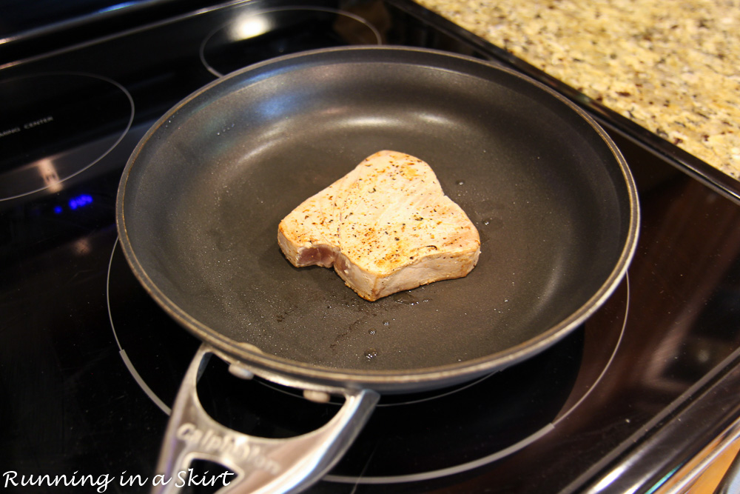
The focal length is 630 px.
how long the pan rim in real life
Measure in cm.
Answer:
23.4
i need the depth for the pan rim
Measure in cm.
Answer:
29.4
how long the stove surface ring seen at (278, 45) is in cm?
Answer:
16.4
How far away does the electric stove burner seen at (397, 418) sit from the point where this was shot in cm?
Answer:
34.8
